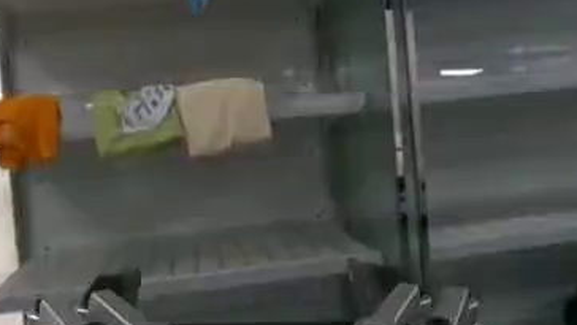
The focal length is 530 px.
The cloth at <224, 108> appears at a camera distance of 115.9 centimeters.
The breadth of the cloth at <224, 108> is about 18.9 centimeters.
